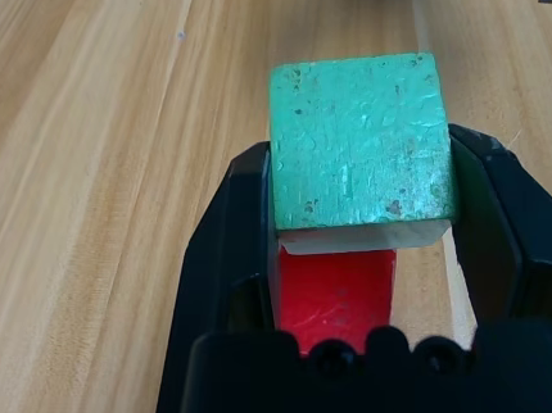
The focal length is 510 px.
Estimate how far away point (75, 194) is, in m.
0.24
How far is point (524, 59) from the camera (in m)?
0.27
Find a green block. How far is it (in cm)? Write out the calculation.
Pixel: (361, 143)
Opposite edges: (272, 162), (450, 146)
Apparent span = sqrt((450 - 272)**2 + (162 - 146)**2) = 179 px
Real span ~ 3.9 cm
Depth = focal length * real span / apparent span = 510 * 3.9 / 179 = 11.1 cm
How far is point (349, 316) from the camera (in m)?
0.16
